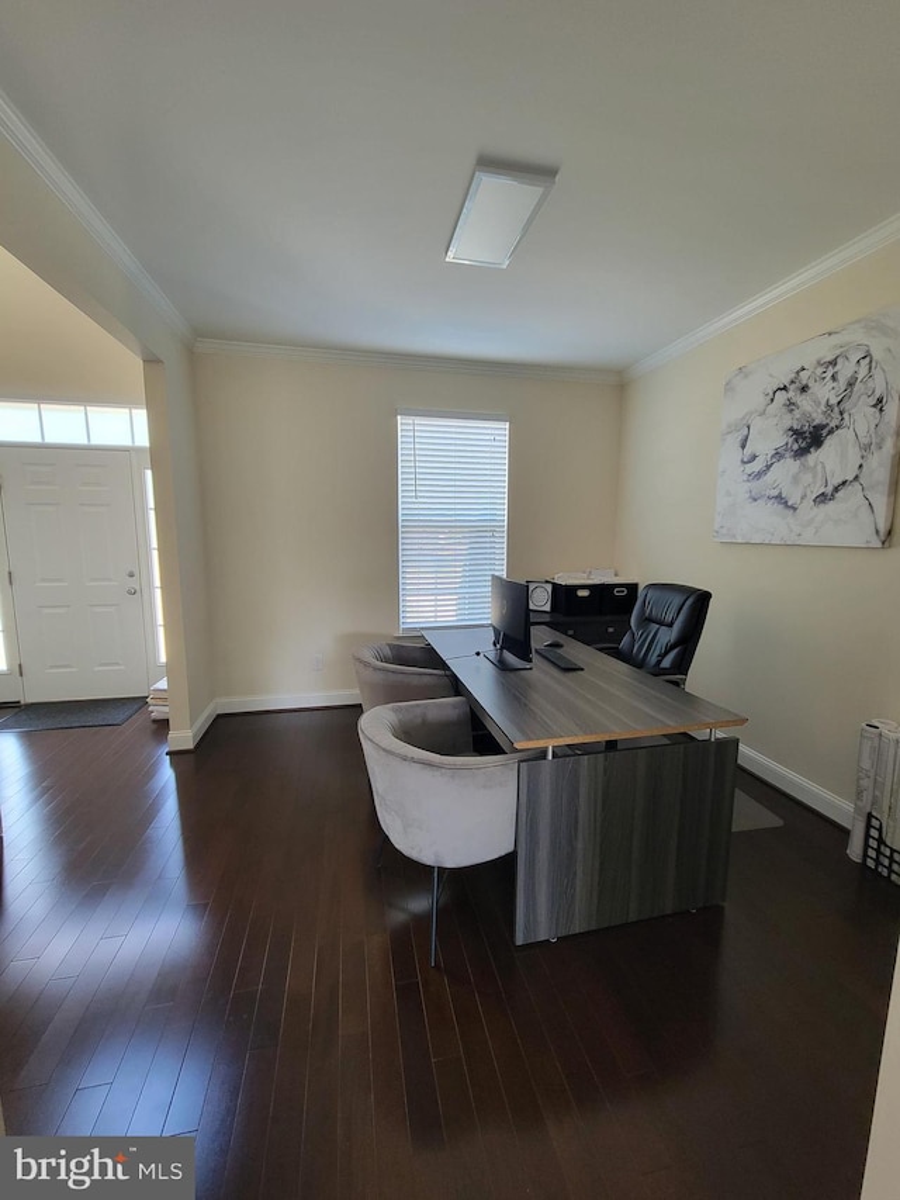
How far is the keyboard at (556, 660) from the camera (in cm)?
253.7
